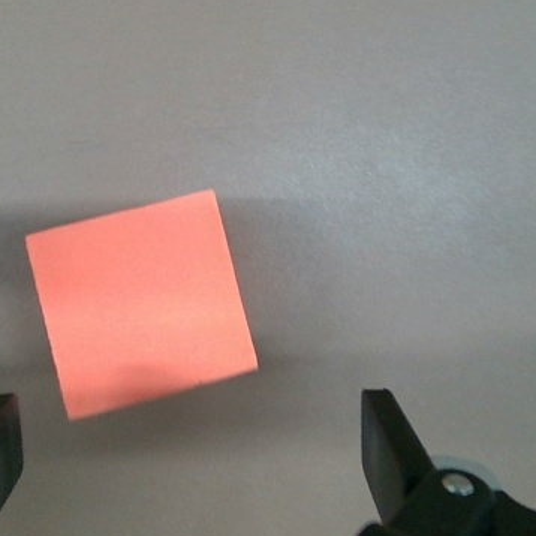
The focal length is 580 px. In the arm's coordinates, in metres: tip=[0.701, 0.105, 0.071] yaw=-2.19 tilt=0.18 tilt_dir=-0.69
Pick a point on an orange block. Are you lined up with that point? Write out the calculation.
Orange block: at (145, 324)
Spot straight below the gripper: (195, 386)
Error right in the picture ≈ -0.014 m
Error up in the picture ≈ 0.020 m
Picture right, in the arm's axes = (cos(yaw), sin(yaw)) = (cos(-2.19), sin(-2.19)) = (-0.580, -0.814)
Picture up, in the arm's axes = (-sin(yaw), cos(yaw)) = (0.814, -0.580)
Move = error right * picture right + error up * picture up = -0.014 * (-0.580, -0.814) + 0.020 * (0.814, -0.580) = (0.024, 0.000) m
New position = tip + move = (0.701, 0.105) + (0.024, 0.000) = (0.725, 0.105) m
Length of the move = sqrt(0.024^2 + 0.000^2) = 0.024 m
Lined up (within 0.02 m)? 0.024 >= 0.02, so no
